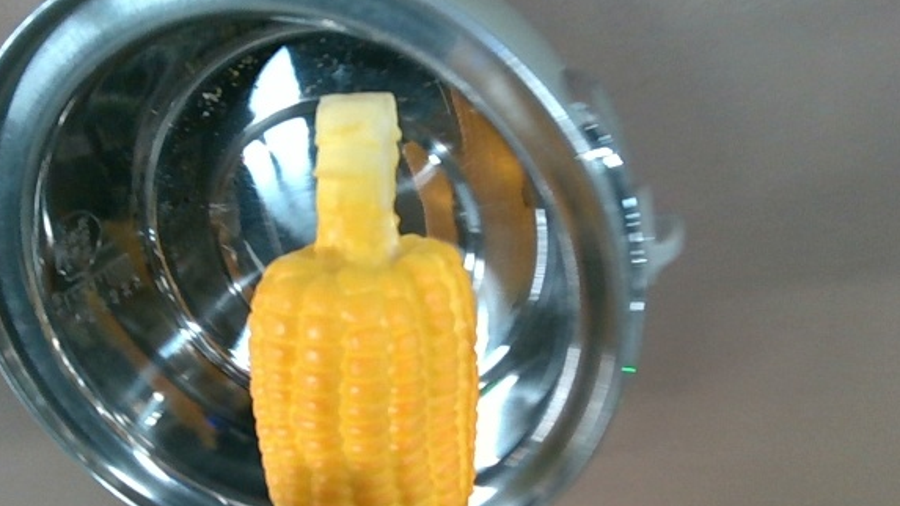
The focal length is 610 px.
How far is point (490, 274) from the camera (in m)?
0.300
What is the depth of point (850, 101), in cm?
26.9
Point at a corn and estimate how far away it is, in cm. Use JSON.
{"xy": [366, 440], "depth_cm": 12.2}
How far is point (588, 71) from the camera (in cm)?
28.3
